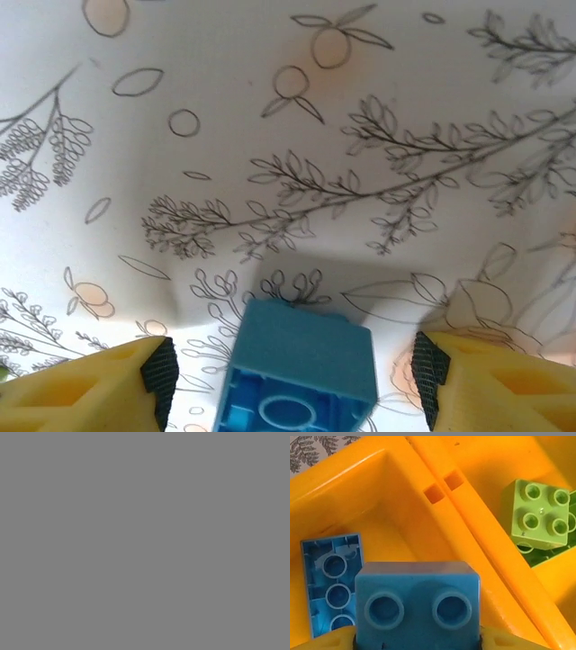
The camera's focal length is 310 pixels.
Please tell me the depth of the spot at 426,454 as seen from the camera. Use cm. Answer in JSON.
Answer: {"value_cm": 12.2}
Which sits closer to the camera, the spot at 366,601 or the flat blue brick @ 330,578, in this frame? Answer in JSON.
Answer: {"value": "spot at 366,601"}
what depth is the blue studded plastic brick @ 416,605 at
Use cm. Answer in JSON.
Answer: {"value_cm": 7.4}
